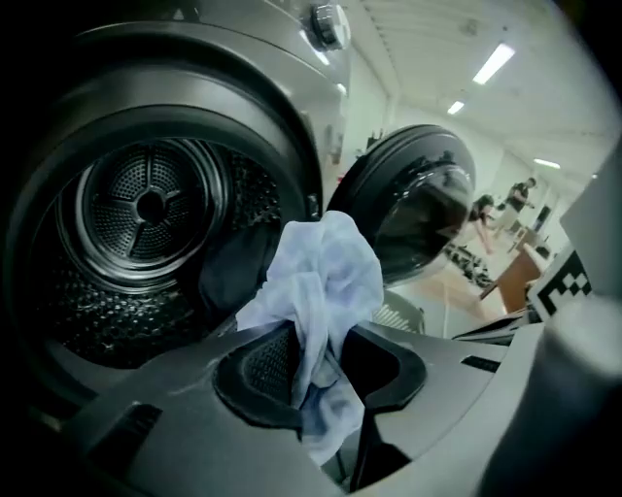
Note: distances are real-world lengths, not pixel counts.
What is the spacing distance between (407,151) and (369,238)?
5.94 inches

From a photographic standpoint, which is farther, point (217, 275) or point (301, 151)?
point (217, 275)

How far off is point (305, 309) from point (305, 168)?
7.06 inches

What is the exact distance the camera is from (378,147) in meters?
0.187

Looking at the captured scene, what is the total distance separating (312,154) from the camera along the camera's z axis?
0.174 meters

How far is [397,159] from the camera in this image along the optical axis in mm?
181

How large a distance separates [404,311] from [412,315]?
0.086 ft

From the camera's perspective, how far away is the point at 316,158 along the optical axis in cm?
18.1

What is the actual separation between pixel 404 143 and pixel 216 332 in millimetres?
462

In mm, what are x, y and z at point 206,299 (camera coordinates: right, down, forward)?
(-262, 126, 299)

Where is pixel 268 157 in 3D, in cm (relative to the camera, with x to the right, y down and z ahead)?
(-4.8, -9.4, 13.6)

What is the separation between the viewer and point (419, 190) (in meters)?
0.211

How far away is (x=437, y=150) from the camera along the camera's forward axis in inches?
6.83

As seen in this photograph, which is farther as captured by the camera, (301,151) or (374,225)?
(374,225)

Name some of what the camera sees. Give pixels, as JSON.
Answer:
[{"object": "shiny drum", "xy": [147, 209]}]

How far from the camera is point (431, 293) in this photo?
75.3 cm

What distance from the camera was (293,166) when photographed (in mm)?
167

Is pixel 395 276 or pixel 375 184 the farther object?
pixel 395 276
